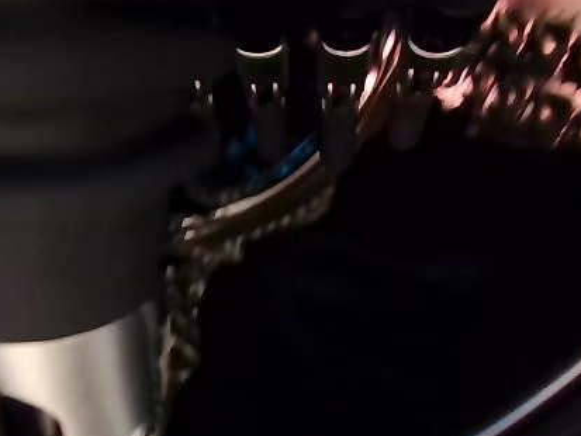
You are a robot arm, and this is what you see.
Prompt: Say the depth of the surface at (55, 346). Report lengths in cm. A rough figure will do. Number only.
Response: 6

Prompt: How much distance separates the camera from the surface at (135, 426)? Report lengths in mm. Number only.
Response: 71

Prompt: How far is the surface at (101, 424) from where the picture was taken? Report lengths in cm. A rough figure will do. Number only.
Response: 7

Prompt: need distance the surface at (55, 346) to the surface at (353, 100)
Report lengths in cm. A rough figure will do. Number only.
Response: 9

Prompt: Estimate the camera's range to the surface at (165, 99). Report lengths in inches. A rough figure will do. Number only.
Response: 2

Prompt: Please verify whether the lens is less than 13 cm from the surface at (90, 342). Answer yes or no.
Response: Yes

